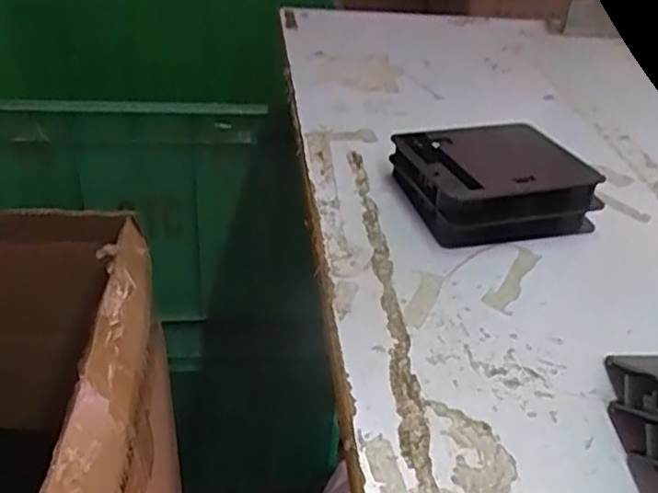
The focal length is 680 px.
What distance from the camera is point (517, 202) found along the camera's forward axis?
479mm

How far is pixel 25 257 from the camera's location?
0.772 metres

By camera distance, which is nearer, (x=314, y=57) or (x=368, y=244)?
(x=368, y=244)

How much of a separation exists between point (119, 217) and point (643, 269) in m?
0.514

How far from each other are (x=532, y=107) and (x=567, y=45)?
179 mm

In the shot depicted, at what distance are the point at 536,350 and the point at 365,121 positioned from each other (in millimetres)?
295

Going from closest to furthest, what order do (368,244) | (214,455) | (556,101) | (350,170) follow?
(368,244) < (350,170) < (556,101) < (214,455)

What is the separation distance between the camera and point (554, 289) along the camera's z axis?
456mm

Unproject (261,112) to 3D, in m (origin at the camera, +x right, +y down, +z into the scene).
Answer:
(-0.076, -0.152, 0.766)

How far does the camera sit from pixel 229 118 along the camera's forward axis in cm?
78.9

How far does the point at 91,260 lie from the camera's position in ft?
2.604

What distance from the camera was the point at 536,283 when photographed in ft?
1.513

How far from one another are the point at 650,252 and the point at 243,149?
46.9 centimetres

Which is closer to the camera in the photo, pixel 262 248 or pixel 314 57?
pixel 314 57

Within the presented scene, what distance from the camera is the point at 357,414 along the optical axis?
0.361 meters

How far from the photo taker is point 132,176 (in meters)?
0.873

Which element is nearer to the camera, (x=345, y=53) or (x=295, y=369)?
(x=345, y=53)

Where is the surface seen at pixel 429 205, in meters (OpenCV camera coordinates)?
(0.074, -0.030, 0.498)

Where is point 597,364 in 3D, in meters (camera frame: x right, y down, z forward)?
(0.162, 0.071, 0.407)

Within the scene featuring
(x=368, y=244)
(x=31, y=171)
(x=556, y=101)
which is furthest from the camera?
(x=31, y=171)

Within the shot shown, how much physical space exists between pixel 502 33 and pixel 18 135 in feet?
1.890

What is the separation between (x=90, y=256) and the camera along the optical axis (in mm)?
790

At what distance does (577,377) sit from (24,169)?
0.706 meters
